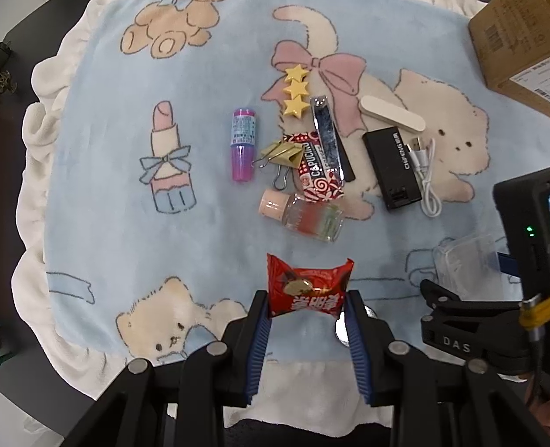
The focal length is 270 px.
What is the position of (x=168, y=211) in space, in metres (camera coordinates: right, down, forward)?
(-0.079, -0.009, 0.186)

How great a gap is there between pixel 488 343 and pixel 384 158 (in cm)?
14.5

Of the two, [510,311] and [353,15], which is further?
[353,15]

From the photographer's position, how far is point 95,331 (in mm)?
180

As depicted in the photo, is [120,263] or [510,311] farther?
[120,263]

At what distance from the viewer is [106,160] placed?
185 millimetres

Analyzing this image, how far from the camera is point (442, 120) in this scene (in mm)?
189

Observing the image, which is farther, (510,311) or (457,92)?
(457,92)

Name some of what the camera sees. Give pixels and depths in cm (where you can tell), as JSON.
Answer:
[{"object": "blue blanket", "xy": [126, 211], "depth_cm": 18.5}, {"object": "red candy", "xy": [308, 291], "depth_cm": 9.9}, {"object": "black charger", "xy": [390, 167], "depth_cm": 18.2}, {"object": "cardboard box", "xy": [536, 49]}, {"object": "white cable", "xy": [425, 176]}]

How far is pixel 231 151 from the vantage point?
0.188m

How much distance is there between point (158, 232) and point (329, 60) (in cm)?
19.3

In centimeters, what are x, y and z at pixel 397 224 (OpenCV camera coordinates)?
(9.3, 0.1, 18.7)

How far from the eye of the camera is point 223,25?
191mm

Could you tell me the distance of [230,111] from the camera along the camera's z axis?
190 mm

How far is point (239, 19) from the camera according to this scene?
191 mm

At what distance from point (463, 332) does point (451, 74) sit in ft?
0.774

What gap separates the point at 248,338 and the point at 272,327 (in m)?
0.107

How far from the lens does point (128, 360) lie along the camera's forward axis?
178 millimetres
